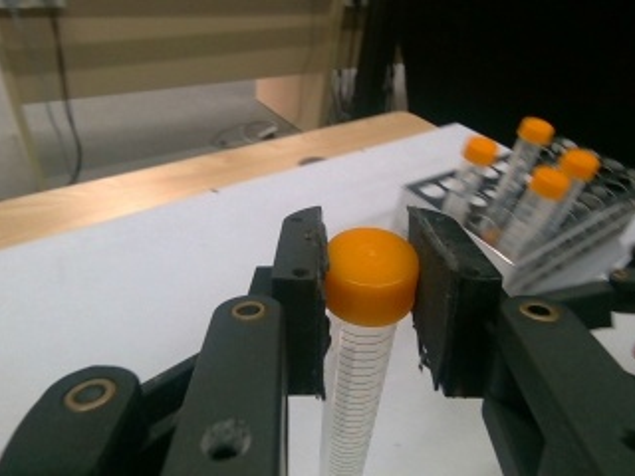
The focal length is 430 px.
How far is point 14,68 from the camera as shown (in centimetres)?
122.2

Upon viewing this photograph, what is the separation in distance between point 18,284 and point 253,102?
7.187ft

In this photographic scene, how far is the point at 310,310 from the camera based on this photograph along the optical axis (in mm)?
77

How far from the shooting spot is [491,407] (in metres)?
0.075

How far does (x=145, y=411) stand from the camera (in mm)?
62

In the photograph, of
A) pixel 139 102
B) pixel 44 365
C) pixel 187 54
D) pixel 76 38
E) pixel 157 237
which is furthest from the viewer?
pixel 139 102

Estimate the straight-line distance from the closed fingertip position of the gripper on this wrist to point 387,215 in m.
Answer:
0.323

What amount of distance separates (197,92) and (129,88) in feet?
3.252

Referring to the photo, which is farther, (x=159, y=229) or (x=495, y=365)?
(x=159, y=229)

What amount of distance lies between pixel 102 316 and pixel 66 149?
1.644 m

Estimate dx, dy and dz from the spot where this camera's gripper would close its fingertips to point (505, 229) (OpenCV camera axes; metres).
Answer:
(0.114, -0.008, 0.173)

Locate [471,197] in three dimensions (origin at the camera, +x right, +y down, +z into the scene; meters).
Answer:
(0.108, -0.029, 0.302)

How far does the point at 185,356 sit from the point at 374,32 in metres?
1.417

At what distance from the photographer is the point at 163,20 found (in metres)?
1.369

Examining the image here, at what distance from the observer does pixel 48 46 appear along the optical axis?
1.214m

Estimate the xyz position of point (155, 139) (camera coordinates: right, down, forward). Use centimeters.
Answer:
(-71.1, -43.2, 189.6)

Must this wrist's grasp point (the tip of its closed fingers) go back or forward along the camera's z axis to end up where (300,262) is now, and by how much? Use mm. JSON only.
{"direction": "back", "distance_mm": 31}

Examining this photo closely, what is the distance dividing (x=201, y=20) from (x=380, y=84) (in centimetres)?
64.2

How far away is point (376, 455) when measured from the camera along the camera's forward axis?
239 millimetres

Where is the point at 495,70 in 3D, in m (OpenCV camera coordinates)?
(0.494, -0.467, 1.190)

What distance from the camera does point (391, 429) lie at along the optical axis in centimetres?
25.3

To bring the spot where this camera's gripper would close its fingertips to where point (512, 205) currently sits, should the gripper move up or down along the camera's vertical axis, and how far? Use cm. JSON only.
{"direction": "up", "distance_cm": 2.7}

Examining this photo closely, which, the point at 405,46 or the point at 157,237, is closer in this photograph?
the point at 157,237

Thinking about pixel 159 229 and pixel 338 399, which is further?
pixel 159 229

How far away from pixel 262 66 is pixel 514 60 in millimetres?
920

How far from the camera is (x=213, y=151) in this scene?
185.6cm

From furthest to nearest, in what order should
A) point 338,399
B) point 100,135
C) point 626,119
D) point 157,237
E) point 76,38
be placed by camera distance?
point 100,135 → point 76,38 → point 626,119 → point 157,237 → point 338,399
